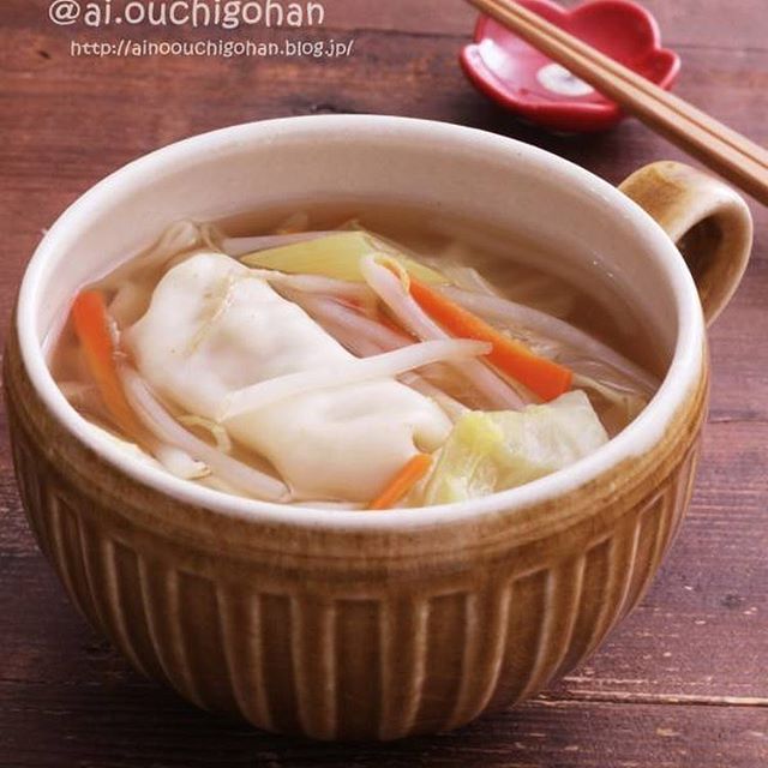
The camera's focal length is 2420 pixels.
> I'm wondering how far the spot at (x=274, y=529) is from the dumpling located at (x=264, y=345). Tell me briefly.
Estimated: 7.1 cm.
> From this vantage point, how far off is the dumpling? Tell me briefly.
The depth is 43.9 cm.
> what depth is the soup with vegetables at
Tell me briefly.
Close to 44.1 cm.
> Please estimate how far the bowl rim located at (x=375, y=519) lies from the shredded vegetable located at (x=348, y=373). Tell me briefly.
Just about 6.5 cm.
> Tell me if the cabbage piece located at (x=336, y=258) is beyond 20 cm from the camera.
yes
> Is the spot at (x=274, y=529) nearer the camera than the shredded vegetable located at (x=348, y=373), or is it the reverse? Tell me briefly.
I'd say the spot at (x=274, y=529).
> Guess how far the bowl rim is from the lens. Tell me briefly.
37.4 cm or so.
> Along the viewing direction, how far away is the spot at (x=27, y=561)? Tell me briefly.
About 47.1 cm from the camera.
